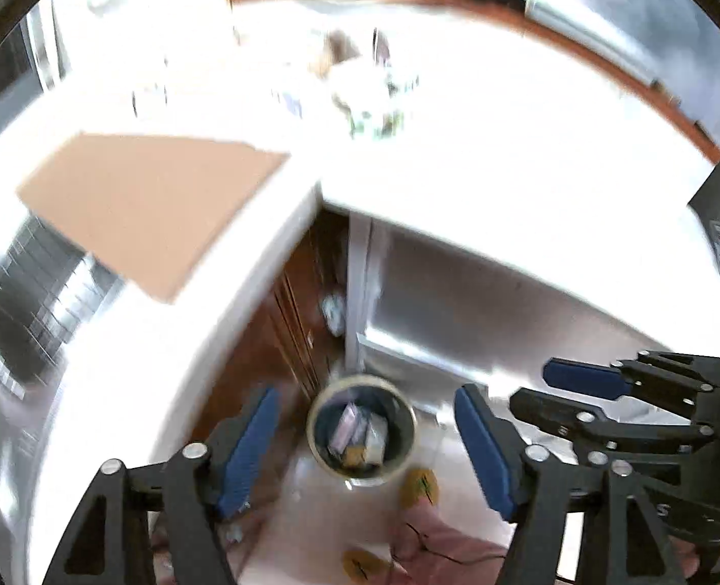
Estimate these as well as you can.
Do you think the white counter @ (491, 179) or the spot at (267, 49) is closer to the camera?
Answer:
the white counter @ (491, 179)
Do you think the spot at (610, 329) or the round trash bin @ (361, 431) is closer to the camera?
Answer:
the spot at (610, 329)
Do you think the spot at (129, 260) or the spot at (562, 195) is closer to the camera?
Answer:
the spot at (129, 260)
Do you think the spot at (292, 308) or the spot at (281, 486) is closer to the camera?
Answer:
the spot at (292, 308)
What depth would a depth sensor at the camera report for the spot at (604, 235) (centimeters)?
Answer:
25 cm
